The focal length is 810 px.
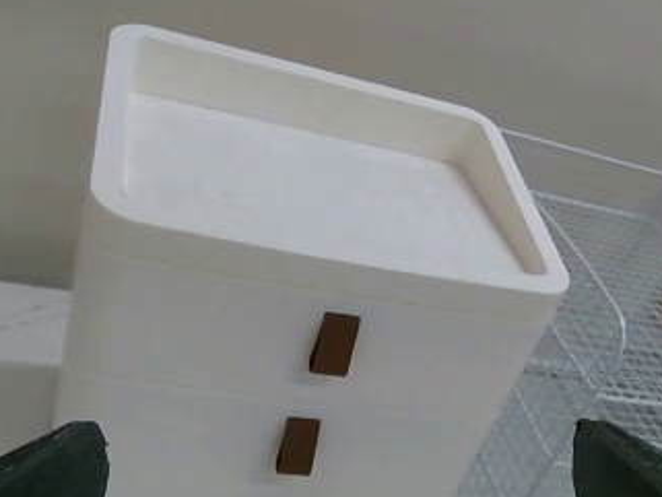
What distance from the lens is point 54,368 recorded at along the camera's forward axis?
2.122ft

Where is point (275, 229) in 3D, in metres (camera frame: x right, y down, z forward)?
(-0.027, -0.008, 0.409)

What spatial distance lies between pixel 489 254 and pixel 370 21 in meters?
0.28

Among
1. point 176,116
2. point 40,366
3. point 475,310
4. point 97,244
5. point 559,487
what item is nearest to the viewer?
point 97,244

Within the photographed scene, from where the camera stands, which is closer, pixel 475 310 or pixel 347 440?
pixel 475 310

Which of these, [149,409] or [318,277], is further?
[149,409]

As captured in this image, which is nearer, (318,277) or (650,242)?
(318,277)

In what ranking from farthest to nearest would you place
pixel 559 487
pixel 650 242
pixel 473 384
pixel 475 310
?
pixel 650 242, pixel 559 487, pixel 473 384, pixel 475 310

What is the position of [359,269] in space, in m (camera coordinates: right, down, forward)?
(0.015, 0.011, 0.409)

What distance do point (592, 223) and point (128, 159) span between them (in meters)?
0.49

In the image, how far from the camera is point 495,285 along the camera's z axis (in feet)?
1.41

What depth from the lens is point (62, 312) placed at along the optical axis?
2.330 feet

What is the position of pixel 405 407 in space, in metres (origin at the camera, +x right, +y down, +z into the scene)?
(0.044, 0.093, 0.466)

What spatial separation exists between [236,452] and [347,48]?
0.37m

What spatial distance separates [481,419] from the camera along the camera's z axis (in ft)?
1.59

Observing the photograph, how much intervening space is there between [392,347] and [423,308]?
0.096ft

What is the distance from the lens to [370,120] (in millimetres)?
566

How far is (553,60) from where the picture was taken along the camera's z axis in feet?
2.40

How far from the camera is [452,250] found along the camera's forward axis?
476 millimetres

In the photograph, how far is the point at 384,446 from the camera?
0.48 metres

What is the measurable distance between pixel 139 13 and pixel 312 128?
0.19 meters

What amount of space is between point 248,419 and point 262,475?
0.05 meters

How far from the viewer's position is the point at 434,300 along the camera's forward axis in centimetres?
42.8
